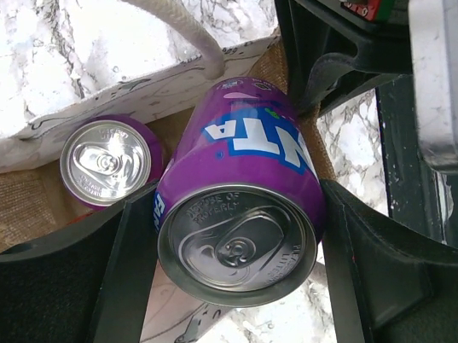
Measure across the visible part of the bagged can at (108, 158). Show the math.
Actual size ~ 6.1 cm
Edge pixels: (64, 183), (152, 134)
Size in the image = sqrt((152 - 64)**2 + (183 - 134)**2) = 101 px
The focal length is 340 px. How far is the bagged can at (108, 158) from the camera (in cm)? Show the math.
Depth = focal length * actual size / size in the image = 340 * 6.1 / 101 = 20.5 cm
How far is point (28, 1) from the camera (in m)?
0.31
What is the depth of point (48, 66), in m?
0.31
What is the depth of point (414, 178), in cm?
38.3
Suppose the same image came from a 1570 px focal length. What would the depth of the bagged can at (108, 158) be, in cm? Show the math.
Depth = focal length * actual size / size in the image = 1570 * 6.1 / 101 = 94.8 cm
